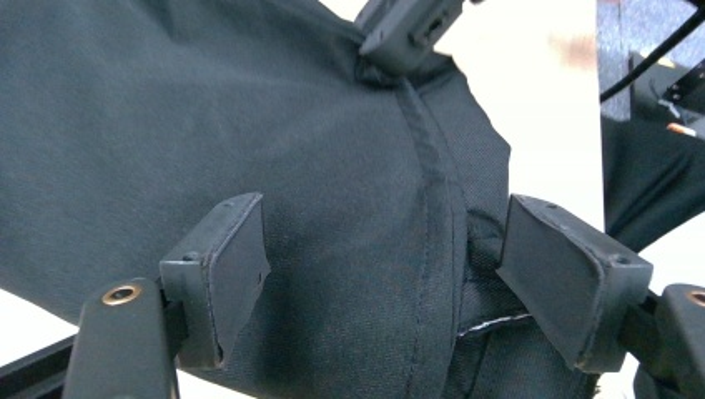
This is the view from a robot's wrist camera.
<question>Which is nearest the camera out of point <345, 240> and the cloth seen at <207, 125>?</question>
<answer>point <345, 240></answer>
<question>Depth to point <135, 193>, please. (Unit: cm) Leave out the unit.</question>
<answer>12.5</answer>
<question>From where this photo was taken, how far away is point <137, 235>? (Unit: cm) Leave out the unit.</question>
<answer>11.8</answer>
<question>Is point <389, 75> further away from the camera than point <143, 291>? Answer yes or no.</question>
<answer>yes</answer>
<question>How far off is point <268, 341> from whoever took this picture? (Unit: cm) Leave out the unit.</question>
<answer>10.4</answer>
<question>Point <576, 39> is how far from the camera? (Unit: cm) Leave out the unit.</question>
<answer>22.3</answer>
